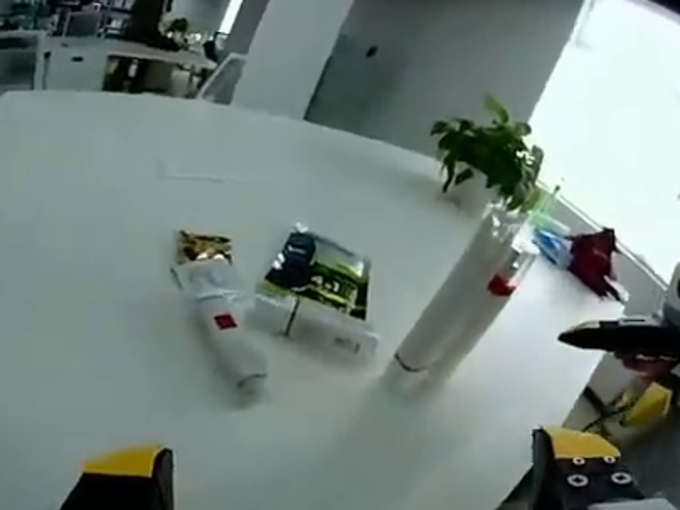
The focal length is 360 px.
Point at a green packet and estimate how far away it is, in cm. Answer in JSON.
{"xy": [315, 266], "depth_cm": 43.2}
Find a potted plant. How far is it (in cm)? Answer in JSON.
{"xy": [490, 165], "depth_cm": 93.0}
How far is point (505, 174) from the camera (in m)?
0.910
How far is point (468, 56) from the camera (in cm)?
238.7
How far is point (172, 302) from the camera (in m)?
0.302
